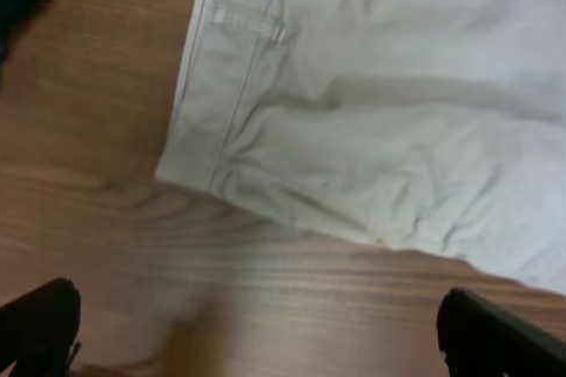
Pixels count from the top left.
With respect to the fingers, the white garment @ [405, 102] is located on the right.
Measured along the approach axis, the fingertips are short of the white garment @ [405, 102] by 19.2 centimetres.
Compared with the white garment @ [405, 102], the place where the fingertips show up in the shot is lower.
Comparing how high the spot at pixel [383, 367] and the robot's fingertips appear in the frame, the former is lower.
